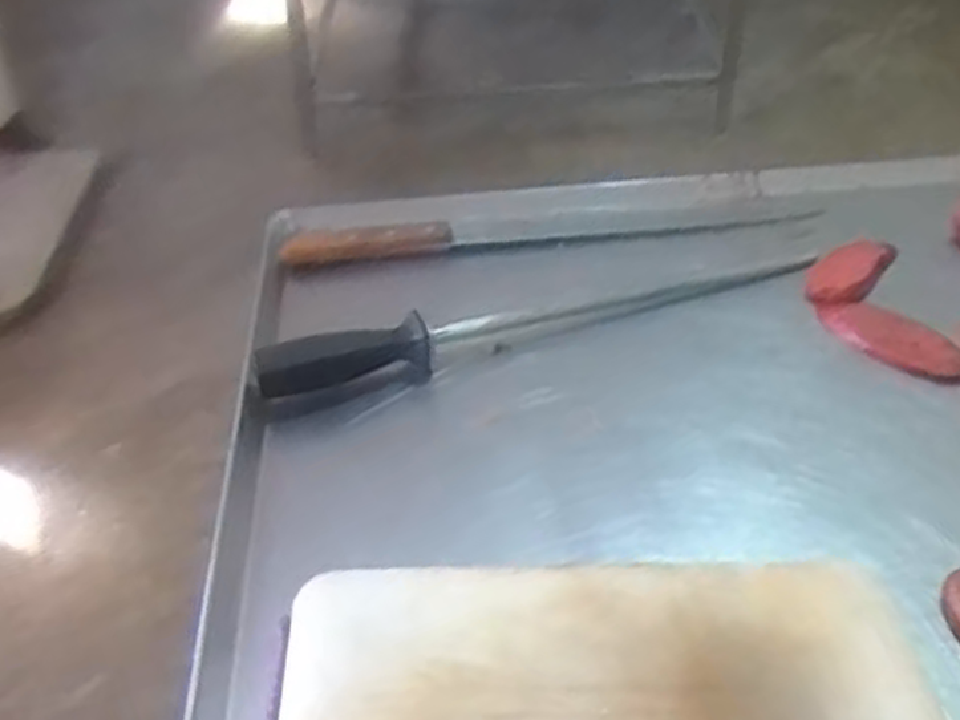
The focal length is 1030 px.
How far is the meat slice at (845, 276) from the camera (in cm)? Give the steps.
Edge pixels: (819, 305), (883, 241)
True size ≈ 6.4 cm
Size in pixels = √((883 − 819)² + (305 − 241)²) = 91 px
Depth = focal length × true size / size in pixels = 1030 × 6.4 / 91 = 72.4 cm
